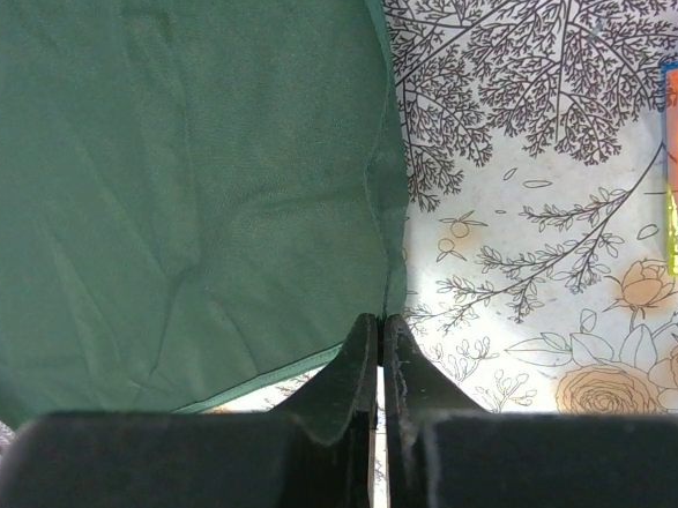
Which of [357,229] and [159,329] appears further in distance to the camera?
[159,329]

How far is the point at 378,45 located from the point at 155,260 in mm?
163

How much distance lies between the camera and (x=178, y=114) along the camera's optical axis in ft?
0.707

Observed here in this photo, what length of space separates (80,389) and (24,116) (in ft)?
0.649

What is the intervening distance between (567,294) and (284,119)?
4.94 inches

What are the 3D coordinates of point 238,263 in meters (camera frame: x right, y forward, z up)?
(-0.047, 0.241, -0.005)

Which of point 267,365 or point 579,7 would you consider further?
point 267,365

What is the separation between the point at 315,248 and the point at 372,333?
9.8cm

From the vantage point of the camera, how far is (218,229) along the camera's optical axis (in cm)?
23.6

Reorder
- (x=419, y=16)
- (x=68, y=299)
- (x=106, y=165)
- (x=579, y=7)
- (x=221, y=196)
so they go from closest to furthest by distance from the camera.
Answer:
(x=579, y=7)
(x=419, y=16)
(x=221, y=196)
(x=106, y=165)
(x=68, y=299)

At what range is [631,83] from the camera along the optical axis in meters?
0.139

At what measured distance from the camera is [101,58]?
8.64 inches

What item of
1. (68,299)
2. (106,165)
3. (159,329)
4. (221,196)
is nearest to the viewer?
(221,196)

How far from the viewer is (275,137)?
200mm

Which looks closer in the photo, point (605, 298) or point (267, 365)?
point (605, 298)

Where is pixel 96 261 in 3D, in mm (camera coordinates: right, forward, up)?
(-133, 288, -4)

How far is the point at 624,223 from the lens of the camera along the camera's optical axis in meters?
0.157

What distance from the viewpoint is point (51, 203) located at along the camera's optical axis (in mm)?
280

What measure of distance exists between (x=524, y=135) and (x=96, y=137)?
0.633 ft

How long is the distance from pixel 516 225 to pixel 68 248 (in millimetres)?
245

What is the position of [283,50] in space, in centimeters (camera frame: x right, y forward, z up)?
(-1.9, 18.2, 7.3)

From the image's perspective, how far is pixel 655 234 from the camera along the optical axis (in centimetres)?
15.5

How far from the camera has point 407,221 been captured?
7.57 inches
